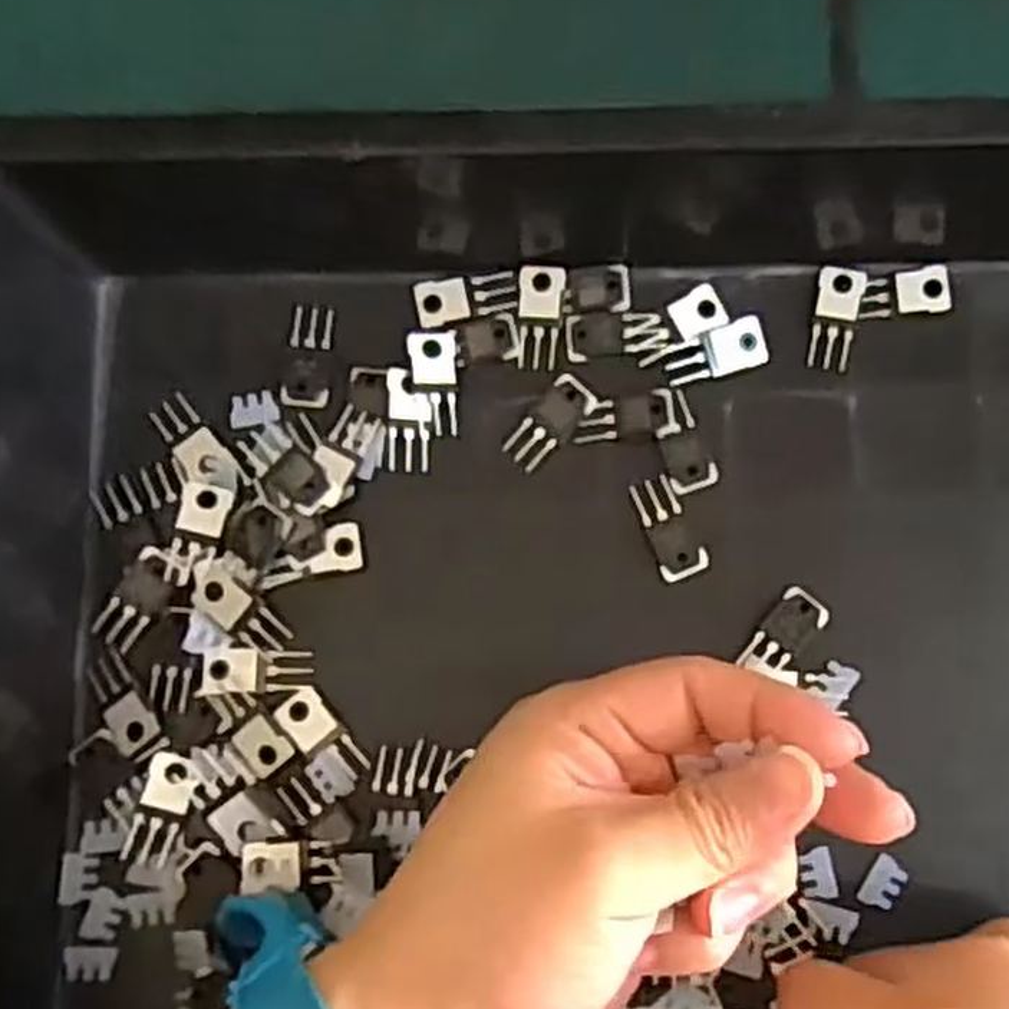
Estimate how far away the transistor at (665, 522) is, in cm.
36.6
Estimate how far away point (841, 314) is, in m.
0.372
